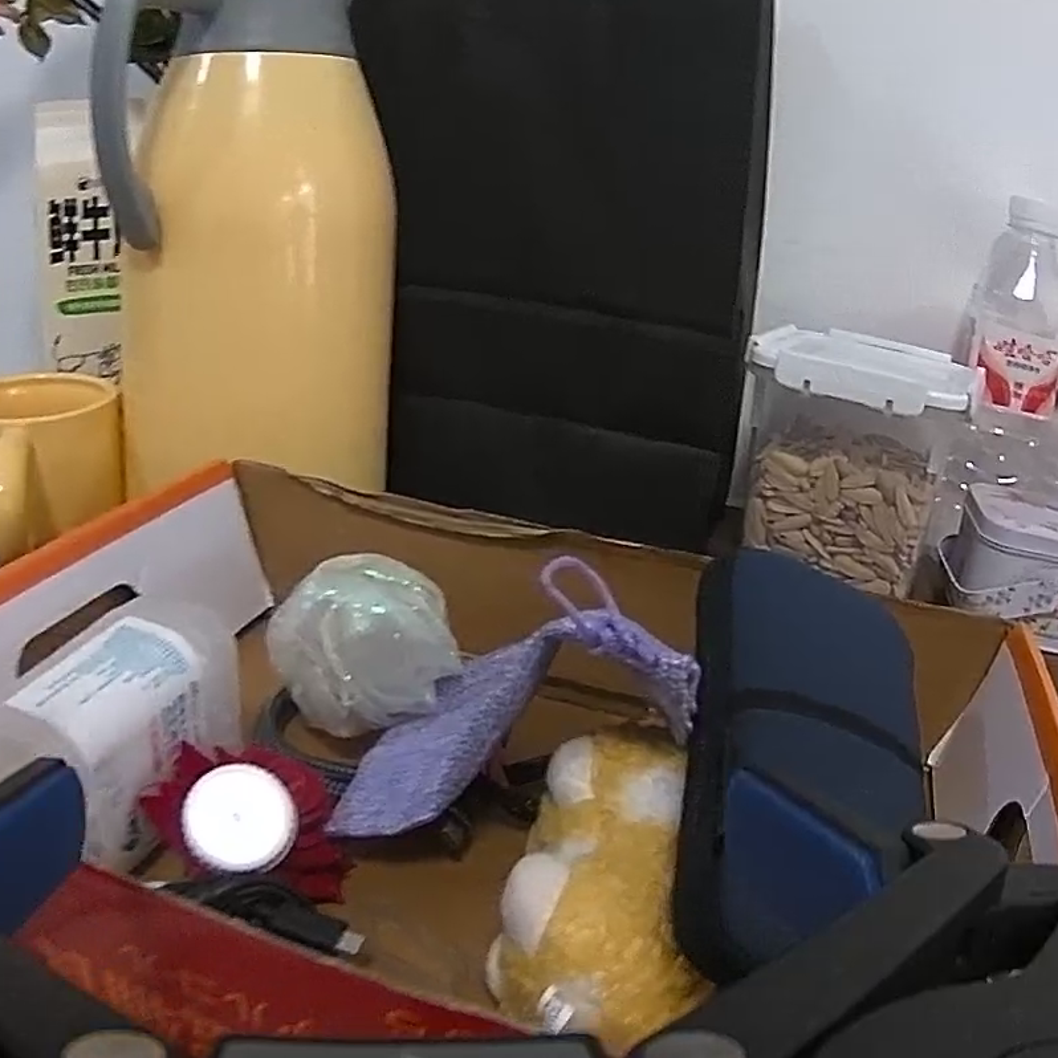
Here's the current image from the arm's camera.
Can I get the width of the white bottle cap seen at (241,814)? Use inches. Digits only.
1.2
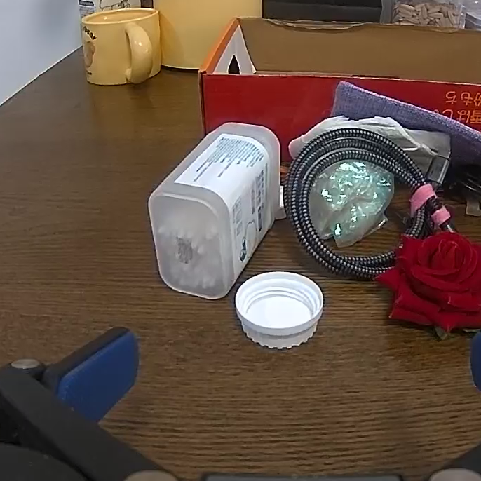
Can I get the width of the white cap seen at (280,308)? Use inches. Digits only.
1.6
